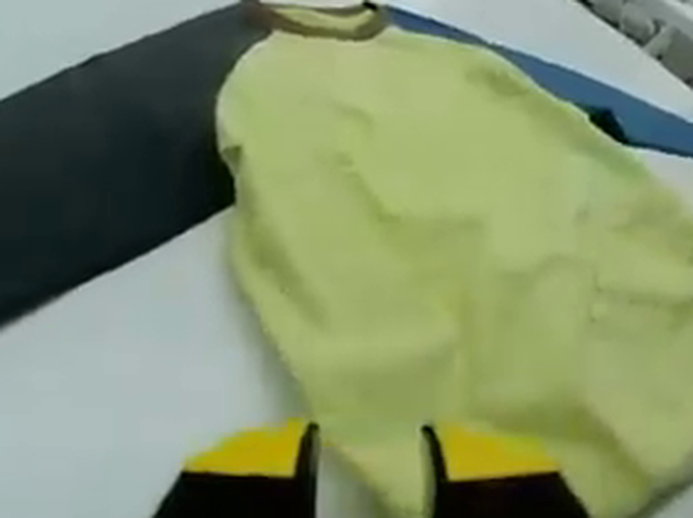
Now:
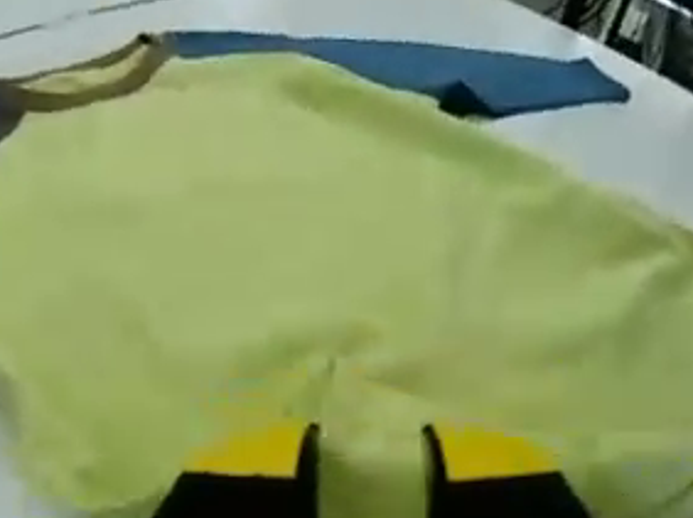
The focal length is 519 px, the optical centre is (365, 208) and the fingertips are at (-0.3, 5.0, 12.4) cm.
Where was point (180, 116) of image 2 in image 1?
[396, 70]
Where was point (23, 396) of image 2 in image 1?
[257, 209]
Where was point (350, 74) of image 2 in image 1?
[528, 79]
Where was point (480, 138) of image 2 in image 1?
[615, 152]
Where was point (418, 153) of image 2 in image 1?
[568, 148]
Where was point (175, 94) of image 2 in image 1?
[393, 53]
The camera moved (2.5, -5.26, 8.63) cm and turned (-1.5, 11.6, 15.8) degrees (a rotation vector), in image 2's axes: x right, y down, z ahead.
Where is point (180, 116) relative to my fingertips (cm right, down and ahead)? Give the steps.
Match in image 1: (396, 70)
Lens distortion: too large to triangulate
Estimated depth ≈ 28.1 cm
Right of the camera ≈ -10.6 cm
Down from the camera ≈ -5.2 cm
Offset = (right, down, depth) - fingertips = (-10.6, -5.2, 28.1) - (-0.3, 5.0, 12.4) = (-10.3, -10.2, 15.7) cm
Between the fingers? no
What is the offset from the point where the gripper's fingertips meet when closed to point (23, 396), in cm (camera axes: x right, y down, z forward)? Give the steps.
Match in image 1: (257, 209)
Lens distortion: too large to triangulate
Estimated depth ≈ 13.3 cm
Right of the camera ≈ -11.1 cm
Down from the camera ≈ 6.1 cm
Offset = (right, down, depth) - fingertips = (-11.1, 6.1, 13.3) - (-0.3, 5.0, 12.4) = (-10.8, 1.1, 0.9) cm
Between the fingers? no
